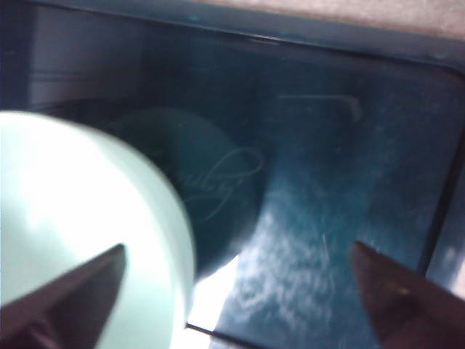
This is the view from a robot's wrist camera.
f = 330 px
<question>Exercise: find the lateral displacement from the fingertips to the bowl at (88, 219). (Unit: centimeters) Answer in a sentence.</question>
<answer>Lining my fingers up with the bowl at (88, 219) takes a sideways move of 7.4 centimeters left.</answer>
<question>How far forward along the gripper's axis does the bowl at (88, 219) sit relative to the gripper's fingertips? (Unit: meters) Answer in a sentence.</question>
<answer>The approach depth from the fingertips to the bowl at (88, 219) is about 0.038 meters.</answer>
